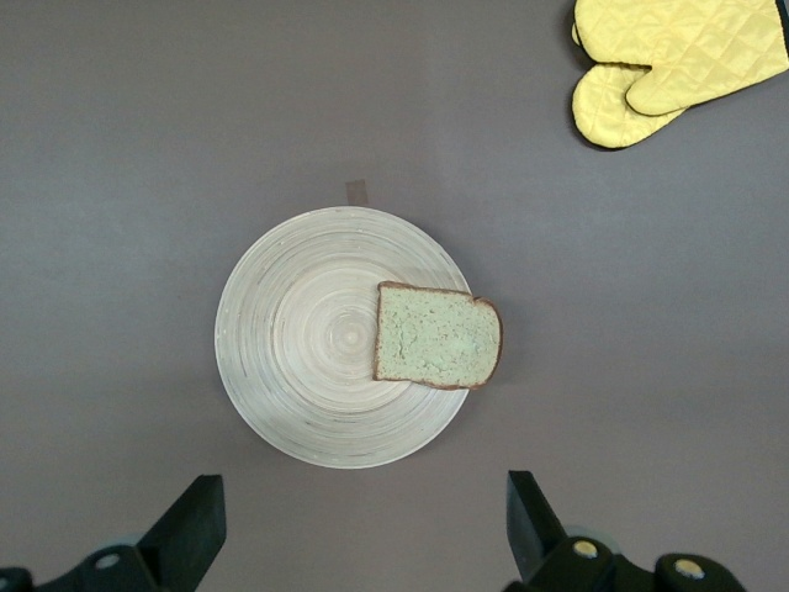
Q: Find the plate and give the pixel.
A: [297, 358]
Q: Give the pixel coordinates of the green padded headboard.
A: No green padded headboard in view, so I can't say.
